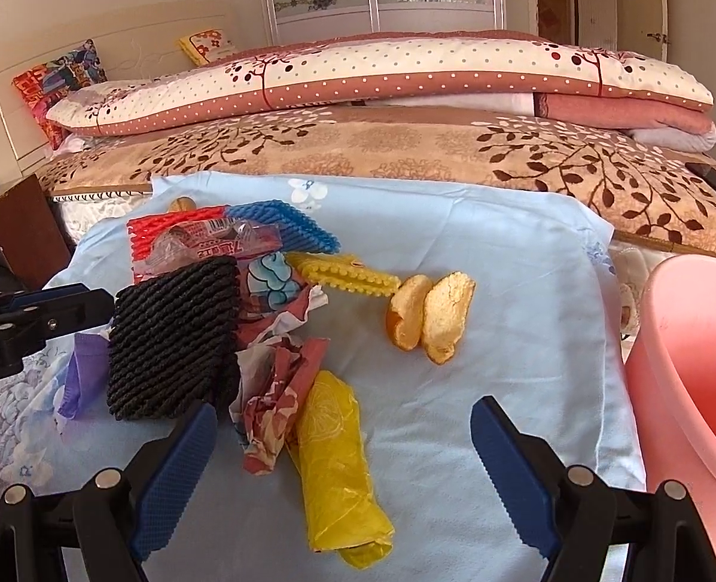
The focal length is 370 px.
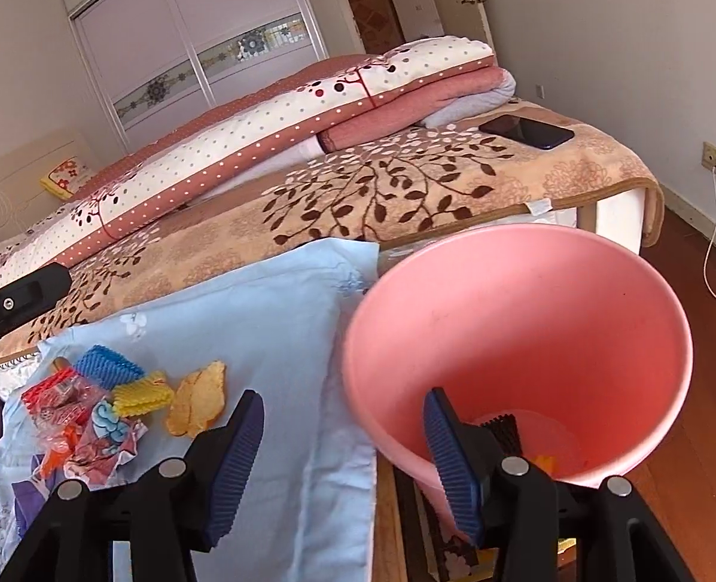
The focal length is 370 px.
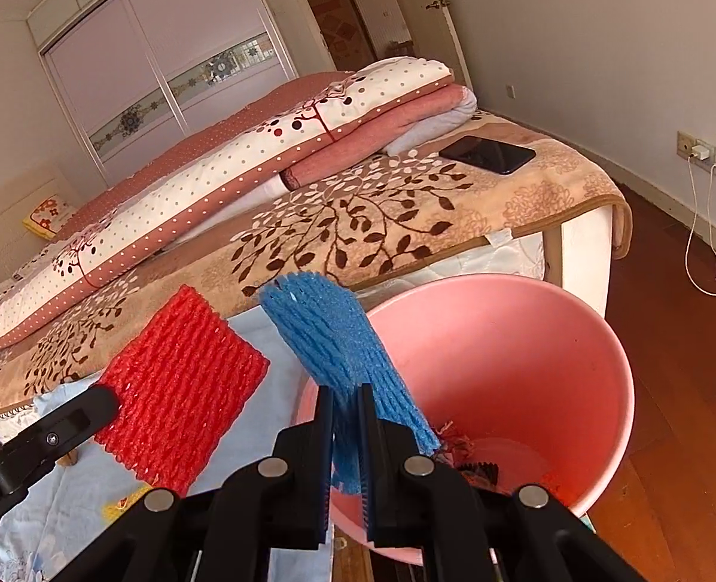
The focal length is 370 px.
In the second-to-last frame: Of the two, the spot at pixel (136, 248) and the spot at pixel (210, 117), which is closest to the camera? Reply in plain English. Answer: Going with the spot at pixel (136, 248).
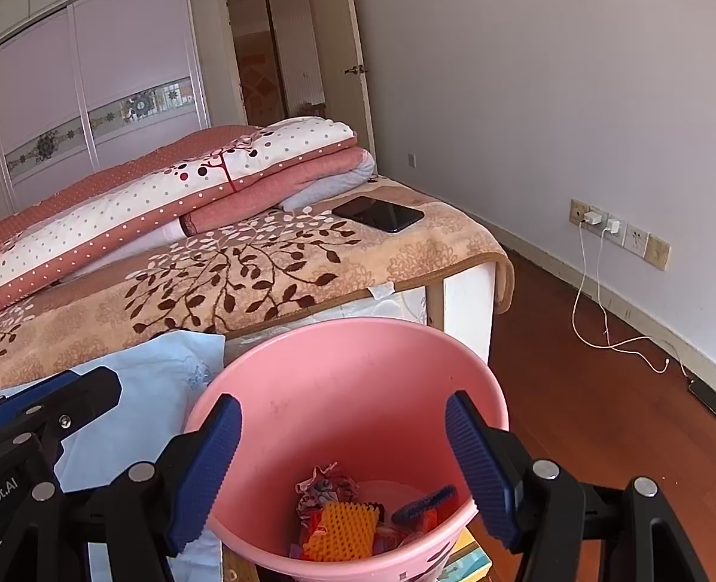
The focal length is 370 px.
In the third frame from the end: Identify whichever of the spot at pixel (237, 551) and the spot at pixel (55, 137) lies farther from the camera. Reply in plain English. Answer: It's the spot at pixel (55, 137).
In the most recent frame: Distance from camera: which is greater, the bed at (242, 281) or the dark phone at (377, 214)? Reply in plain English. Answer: The dark phone is farther.
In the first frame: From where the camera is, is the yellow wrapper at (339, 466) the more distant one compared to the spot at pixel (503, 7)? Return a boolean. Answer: False
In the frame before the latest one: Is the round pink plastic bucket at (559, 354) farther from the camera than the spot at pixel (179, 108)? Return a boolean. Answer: False
